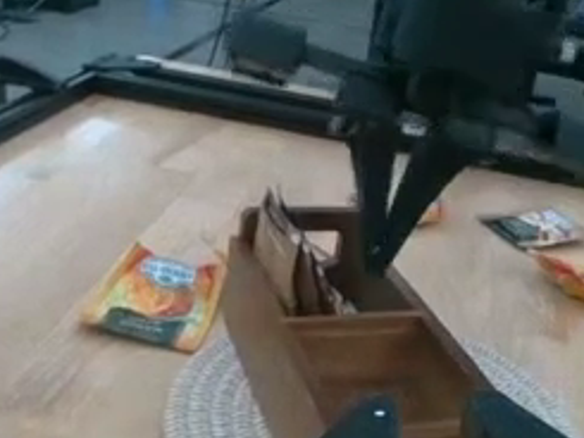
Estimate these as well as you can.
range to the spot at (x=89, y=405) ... 35.7 cm.
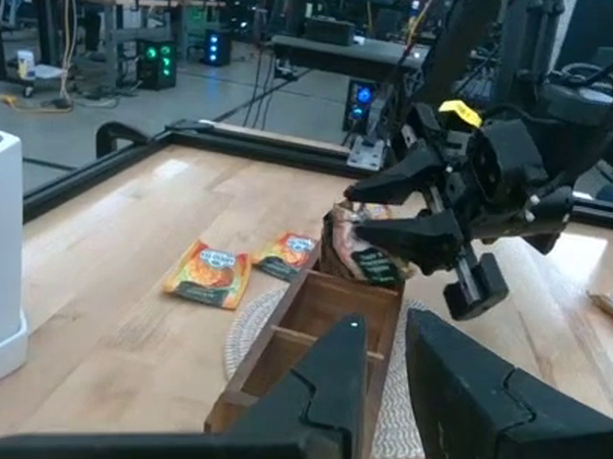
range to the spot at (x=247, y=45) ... 444.0 cm.
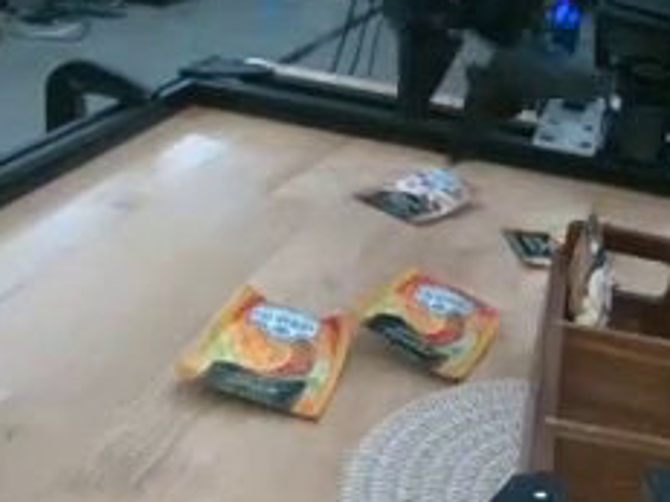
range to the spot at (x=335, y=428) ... 40.4 cm.
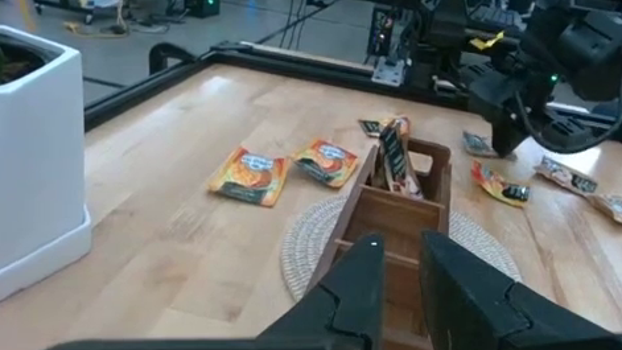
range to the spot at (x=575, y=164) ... 56.6 cm.
